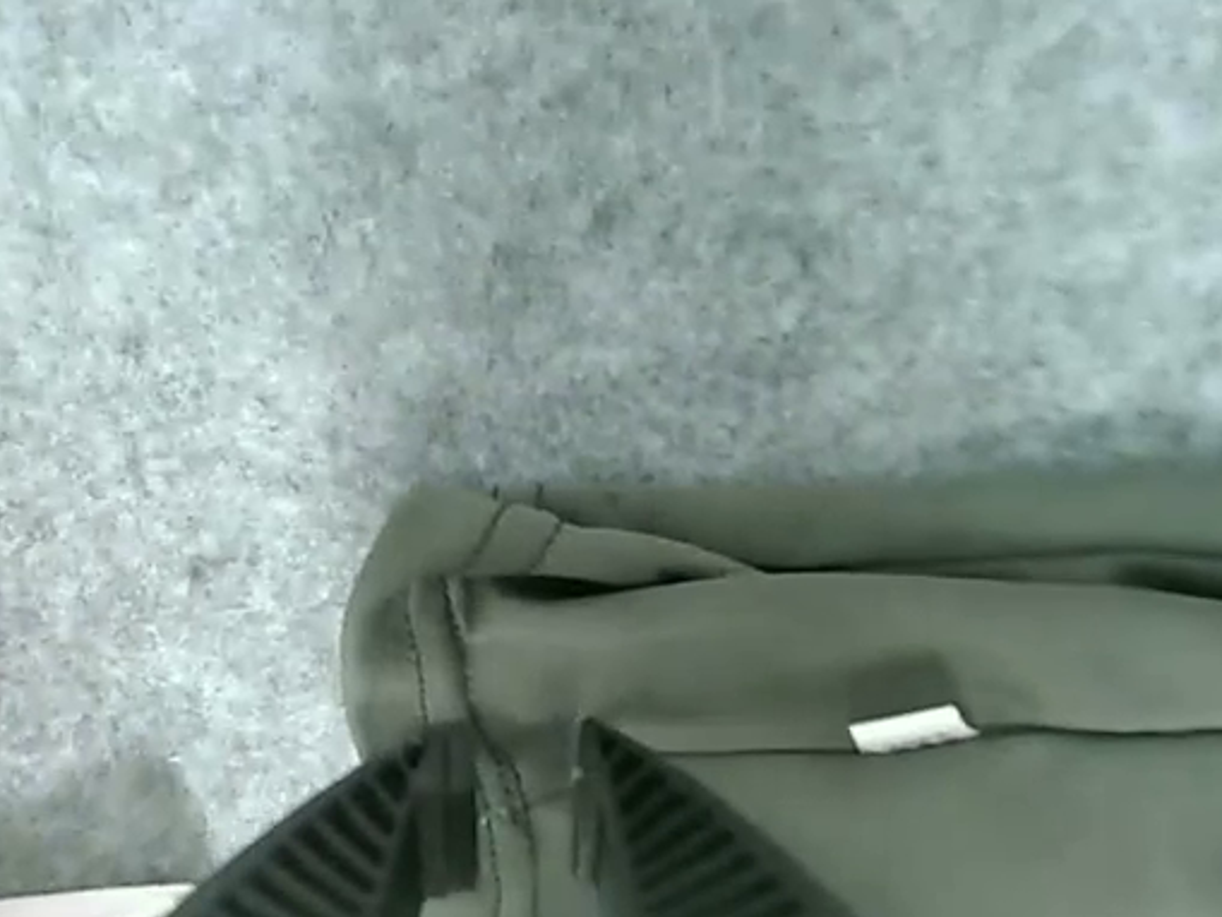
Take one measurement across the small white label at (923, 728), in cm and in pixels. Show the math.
Physical size ≈ 1.6 cm
Endpoints: (853, 742), (964, 720)
Size in pixels = √((964 − 853)² + (742 − 720)²) = 113 px
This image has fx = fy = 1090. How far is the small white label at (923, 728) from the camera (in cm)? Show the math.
Depth = focal length × physical size / size in pixels = 1090 × 1.6 / 113 = 15.4 cm
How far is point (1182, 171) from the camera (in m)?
0.162
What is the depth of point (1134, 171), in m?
0.162
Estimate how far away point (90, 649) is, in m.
0.181
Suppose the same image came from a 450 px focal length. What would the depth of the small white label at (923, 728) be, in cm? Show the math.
Depth = focal length × physical size / size in pixels = 450 × 1.6 / 113 = 6.4 cm
